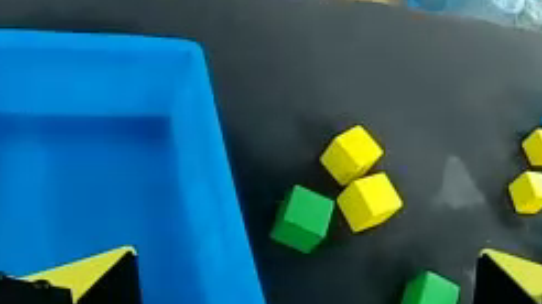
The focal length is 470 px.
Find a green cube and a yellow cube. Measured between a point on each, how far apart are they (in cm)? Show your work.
Green cube: at (428, 298), depth ≈ 27.9 cm
Yellow cube: at (355, 153), depth ≈ 34.4 cm
Difference across the image ≈ 10.1 cm
Depth difference = 34.4 − 27.9 = 6.5 cm
Distance = √(difference across the image² + depth difference²) = √(10.1² + 6.5²) = 12.0 cm
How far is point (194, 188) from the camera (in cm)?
27.1
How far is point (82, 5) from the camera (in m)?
0.369
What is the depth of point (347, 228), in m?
0.330
